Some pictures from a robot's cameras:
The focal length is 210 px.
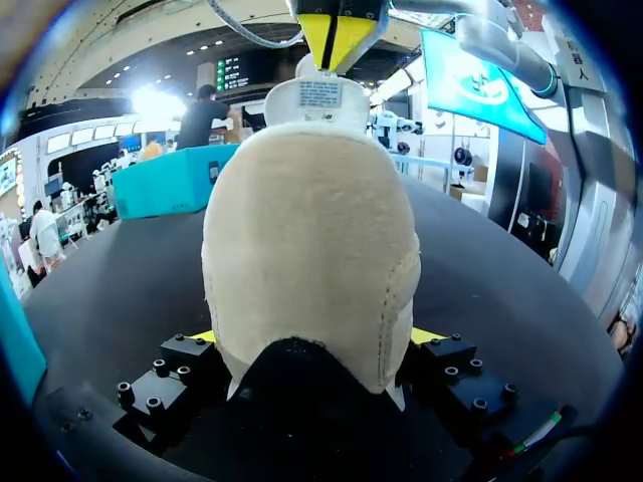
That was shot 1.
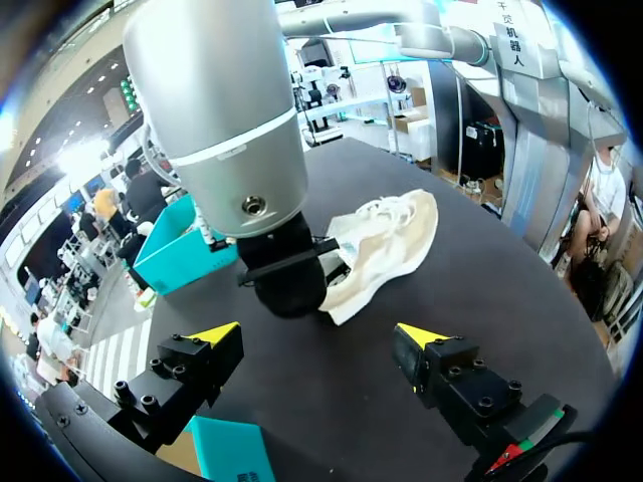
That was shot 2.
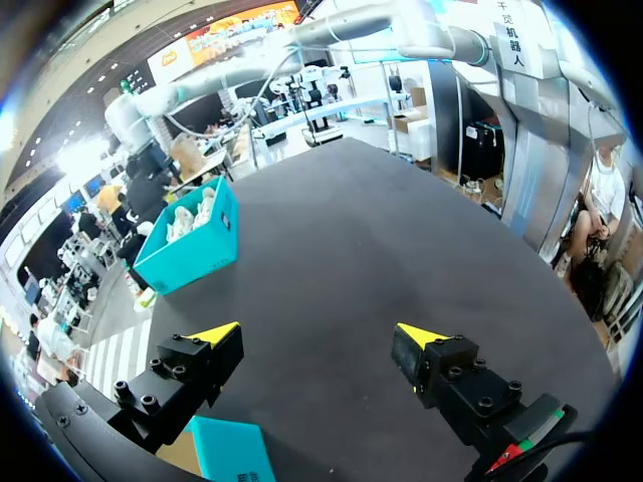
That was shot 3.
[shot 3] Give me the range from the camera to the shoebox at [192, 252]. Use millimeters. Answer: Roughly 477 mm.
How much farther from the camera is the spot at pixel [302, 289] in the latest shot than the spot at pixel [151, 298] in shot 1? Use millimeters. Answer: 260 mm.
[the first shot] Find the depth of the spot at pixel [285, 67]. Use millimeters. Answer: Roughly 4320 mm.
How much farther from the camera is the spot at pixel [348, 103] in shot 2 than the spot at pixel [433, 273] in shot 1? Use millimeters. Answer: 1861 mm.
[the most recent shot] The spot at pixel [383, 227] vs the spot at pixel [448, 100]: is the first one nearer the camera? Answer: Yep.
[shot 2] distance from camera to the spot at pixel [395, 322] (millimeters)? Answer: Roughly 316 mm.
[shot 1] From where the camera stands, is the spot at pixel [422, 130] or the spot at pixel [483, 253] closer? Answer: The spot at pixel [483, 253].
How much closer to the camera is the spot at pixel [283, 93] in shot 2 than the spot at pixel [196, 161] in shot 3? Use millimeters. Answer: 1643 mm.
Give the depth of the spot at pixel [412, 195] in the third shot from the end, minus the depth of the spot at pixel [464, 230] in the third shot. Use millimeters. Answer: 98 mm.
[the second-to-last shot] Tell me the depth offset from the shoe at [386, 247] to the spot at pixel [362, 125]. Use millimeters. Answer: Roughly 3644 mm.
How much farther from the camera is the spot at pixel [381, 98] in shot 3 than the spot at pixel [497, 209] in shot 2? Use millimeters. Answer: 1044 mm.
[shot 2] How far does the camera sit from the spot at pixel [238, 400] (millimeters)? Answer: Roughly 274 mm.
